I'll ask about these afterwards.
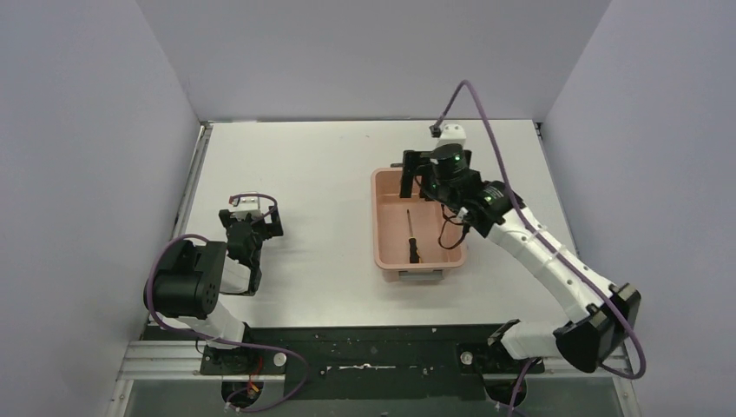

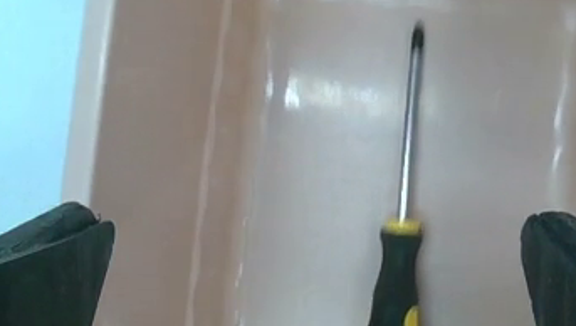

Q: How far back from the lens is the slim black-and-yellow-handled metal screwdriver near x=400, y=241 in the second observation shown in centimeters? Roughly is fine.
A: 36
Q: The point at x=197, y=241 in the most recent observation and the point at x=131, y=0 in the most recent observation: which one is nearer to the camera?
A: point at x=131, y=0 in the most recent observation
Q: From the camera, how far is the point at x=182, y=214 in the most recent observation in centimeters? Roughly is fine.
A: 34
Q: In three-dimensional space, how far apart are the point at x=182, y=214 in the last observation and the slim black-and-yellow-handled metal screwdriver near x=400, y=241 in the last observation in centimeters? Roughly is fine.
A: 11
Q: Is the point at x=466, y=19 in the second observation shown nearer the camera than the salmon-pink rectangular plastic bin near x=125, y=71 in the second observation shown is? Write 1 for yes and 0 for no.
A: 0
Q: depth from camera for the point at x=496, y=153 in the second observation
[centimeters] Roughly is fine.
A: 36
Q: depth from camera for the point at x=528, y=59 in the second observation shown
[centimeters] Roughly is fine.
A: 36
